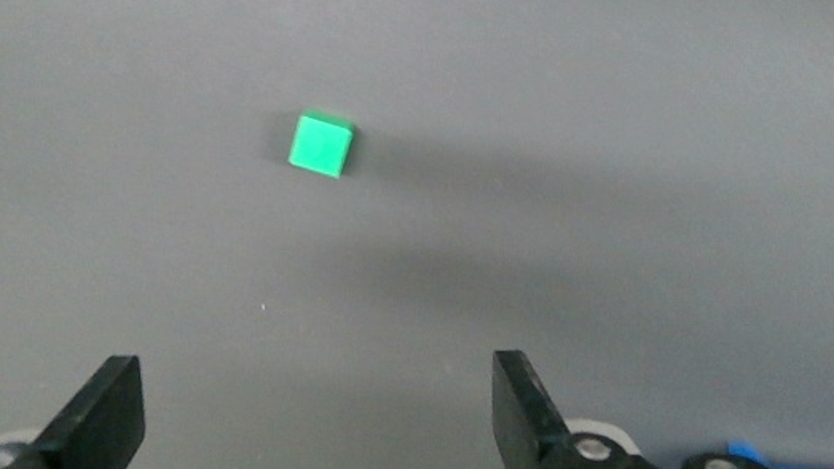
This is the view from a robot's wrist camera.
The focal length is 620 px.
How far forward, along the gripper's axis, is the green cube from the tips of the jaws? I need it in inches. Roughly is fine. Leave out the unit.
11
